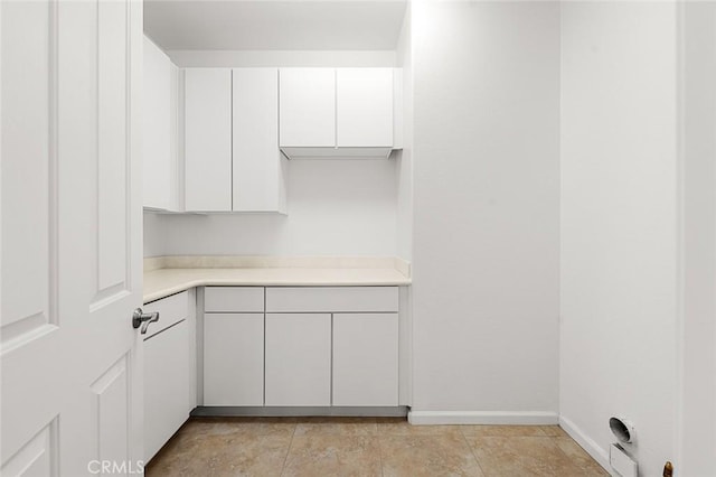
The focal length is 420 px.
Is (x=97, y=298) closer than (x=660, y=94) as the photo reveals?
Yes

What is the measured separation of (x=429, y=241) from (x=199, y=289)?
1.34 meters

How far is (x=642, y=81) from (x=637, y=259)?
71 cm

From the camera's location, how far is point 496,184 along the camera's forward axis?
2.32 m

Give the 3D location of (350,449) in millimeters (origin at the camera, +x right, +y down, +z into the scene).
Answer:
(-36, 1051, 2068)

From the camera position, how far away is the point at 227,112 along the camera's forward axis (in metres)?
2.65

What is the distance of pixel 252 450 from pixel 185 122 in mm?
1973

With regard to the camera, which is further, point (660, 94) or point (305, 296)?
point (305, 296)

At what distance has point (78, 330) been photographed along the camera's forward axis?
0.82 metres

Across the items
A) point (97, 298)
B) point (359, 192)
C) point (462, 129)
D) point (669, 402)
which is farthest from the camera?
point (359, 192)

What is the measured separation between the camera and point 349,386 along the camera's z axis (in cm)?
237

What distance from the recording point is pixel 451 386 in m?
2.33

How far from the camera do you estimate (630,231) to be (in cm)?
173

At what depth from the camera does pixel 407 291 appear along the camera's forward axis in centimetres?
237

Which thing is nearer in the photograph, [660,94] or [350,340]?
[660,94]

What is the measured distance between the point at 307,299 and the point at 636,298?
158 cm

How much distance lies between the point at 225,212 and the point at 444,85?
157cm

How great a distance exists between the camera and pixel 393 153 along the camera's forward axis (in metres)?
2.95

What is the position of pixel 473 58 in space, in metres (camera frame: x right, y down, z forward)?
(0.64, -1.00, 2.31)

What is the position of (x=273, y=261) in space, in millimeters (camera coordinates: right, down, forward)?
(-612, 166, 3006)

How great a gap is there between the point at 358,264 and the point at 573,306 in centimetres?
141

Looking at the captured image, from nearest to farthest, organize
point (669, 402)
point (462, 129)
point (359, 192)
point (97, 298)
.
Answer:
point (97, 298), point (669, 402), point (462, 129), point (359, 192)

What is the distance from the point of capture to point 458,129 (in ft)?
7.59
